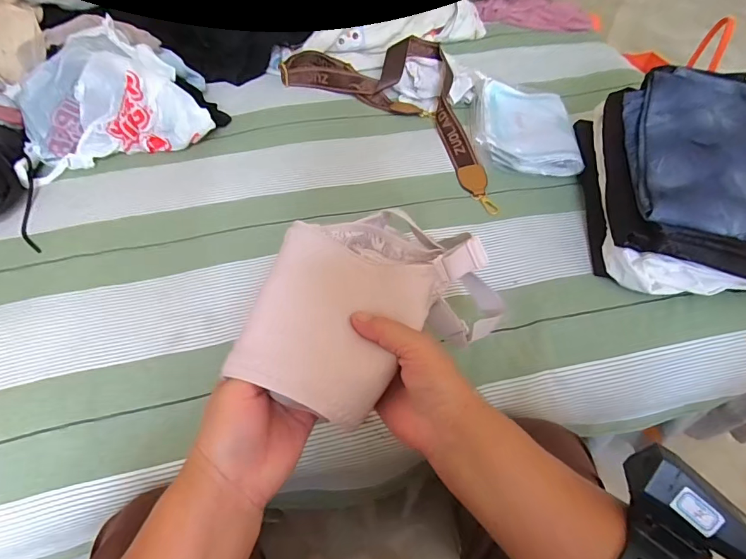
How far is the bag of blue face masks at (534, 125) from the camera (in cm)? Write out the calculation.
Opposite edges: (470, 128), (582, 159)
Physical size ≈ 18.7 cm
Size in the image = √((582 − 470)² + (159 − 128)²) = 116 px
Focal length ≈ 430 px
Depth = focal length × physical size / size in the image = 430 × 18.7 / 116 = 69.3 cm
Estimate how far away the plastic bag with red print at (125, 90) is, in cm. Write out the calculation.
Opposite edges: (23, 124), (203, 79)
Physical size ≈ 27.8 cm
Size in the image = √((203 − 23)² + (124 − 79)²) = 186 px
Depth = focal length × physical size / size in the image = 430 × 27.8 / 186 = 64.3 cm
